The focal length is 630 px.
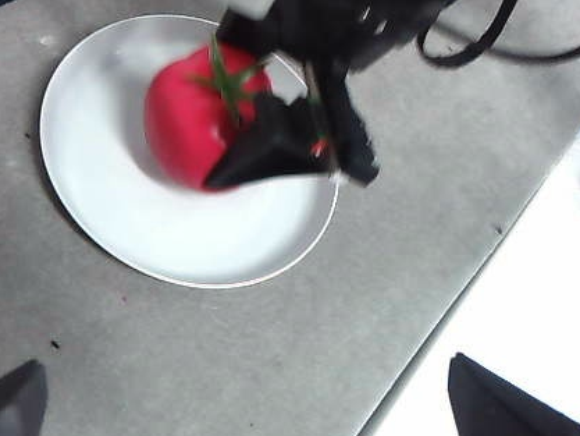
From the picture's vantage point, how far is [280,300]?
38.1 centimetres

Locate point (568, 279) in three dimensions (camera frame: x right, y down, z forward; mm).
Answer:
(205, 45, 484)

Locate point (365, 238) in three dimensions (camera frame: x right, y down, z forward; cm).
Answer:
(5.0, 1.4, 42.5)

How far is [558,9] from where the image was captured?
2.050 feet

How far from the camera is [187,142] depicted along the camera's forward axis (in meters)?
0.33

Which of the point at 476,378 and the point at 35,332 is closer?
the point at 476,378

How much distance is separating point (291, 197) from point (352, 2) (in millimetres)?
157

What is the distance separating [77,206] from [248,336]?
0.12m

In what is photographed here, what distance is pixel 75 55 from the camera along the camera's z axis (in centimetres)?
37.5

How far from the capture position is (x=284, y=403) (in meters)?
0.36

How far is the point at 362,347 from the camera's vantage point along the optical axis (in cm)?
39.1

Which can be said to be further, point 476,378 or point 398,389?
point 398,389

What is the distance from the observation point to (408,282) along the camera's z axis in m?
0.42

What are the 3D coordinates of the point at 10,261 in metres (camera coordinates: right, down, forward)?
(-0.147, 0.023, 0.325)

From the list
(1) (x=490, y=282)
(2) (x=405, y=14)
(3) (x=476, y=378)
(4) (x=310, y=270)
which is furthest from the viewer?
(1) (x=490, y=282)

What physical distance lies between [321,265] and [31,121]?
0.643ft

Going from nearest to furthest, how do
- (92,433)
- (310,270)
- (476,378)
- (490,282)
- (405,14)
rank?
(476,378) < (405,14) < (92,433) < (310,270) < (490,282)

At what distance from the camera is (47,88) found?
35.7 cm

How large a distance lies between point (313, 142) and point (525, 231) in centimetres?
24.4

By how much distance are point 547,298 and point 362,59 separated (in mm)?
258

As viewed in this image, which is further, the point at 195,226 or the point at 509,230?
the point at 509,230

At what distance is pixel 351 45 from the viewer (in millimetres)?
296

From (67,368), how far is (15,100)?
6.27 inches
